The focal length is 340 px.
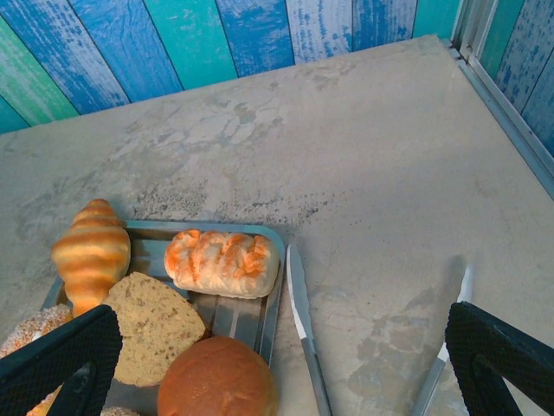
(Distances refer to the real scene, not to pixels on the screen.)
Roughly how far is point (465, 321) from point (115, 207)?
439 mm

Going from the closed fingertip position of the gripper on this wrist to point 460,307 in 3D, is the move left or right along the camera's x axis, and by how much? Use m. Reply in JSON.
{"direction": "right", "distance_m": 0.046}

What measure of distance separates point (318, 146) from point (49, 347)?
1.290 ft

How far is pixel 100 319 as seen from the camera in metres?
0.09

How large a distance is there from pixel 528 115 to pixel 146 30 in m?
0.54

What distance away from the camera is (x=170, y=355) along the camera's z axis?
299 millimetres

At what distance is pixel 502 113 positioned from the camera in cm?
46.2

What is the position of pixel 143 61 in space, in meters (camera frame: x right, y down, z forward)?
(-0.208, -0.224, 0.524)

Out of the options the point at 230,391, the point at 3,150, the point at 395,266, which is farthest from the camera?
the point at 3,150

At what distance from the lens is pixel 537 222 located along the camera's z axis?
1.086 ft

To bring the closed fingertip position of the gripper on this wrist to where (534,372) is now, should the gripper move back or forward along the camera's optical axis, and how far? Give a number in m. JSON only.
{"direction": "back", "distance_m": 0.033}

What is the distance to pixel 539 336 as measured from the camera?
0.914 feet

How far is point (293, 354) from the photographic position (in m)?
0.30

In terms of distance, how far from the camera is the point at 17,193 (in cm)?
48.8

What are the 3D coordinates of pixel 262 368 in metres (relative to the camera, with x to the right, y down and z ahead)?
(-0.011, 0.128, 0.266)

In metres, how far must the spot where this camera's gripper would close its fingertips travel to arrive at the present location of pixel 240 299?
0.26

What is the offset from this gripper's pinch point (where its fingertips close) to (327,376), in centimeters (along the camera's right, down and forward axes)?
(4.2, 11.4, 19.5)

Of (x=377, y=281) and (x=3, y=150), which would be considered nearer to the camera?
(x=377, y=281)

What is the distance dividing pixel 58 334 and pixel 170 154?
1.395 ft

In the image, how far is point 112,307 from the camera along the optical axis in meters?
0.33

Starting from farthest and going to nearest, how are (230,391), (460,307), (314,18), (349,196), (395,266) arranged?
(314,18) > (349,196) > (395,266) > (230,391) > (460,307)

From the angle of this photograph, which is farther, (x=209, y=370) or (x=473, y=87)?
(x=473, y=87)

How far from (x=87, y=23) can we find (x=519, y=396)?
2.107 ft

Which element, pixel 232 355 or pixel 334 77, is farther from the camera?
pixel 334 77

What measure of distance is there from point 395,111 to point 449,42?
192 millimetres

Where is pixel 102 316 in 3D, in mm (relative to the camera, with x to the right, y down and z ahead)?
(-45, 29, 88)

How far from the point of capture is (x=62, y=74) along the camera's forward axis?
0.53m
